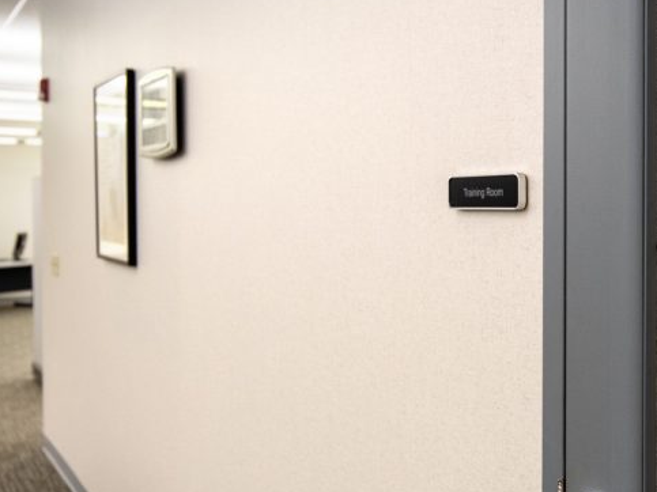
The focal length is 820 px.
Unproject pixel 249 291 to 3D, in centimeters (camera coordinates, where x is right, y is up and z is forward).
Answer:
(-18, -10, 194)

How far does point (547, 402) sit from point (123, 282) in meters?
2.22

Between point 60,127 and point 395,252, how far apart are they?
2.98 m

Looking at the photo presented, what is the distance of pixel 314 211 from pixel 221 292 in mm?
560

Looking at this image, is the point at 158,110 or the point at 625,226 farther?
the point at 158,110

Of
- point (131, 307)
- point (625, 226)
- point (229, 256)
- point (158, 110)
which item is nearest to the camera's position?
point (625, 226)

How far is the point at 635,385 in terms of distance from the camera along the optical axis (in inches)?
34.9

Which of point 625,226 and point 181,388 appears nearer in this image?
point 625,226

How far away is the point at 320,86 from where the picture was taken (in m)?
1.60

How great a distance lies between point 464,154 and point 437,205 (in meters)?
0.10

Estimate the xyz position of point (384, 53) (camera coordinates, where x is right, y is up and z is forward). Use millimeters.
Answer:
(96, 326, 1378)

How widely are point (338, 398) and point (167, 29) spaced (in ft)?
4.52

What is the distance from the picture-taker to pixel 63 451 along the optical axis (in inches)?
160

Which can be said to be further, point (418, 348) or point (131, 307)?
point (131, 307)

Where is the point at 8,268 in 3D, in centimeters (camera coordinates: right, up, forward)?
(-372, -26, 1037)

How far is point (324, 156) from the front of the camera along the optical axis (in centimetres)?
159

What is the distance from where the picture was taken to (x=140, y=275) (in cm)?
279

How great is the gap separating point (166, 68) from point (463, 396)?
1.54m

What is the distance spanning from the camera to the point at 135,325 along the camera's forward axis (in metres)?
2.85

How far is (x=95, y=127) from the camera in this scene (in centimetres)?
325

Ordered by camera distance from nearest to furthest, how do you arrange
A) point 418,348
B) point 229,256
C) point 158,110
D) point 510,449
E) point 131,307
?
point 510,449 < point 418,348 < point 229,256 < point 158,110 < point 131,307

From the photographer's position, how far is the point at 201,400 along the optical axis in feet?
7.32

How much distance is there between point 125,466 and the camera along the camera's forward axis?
117 inches
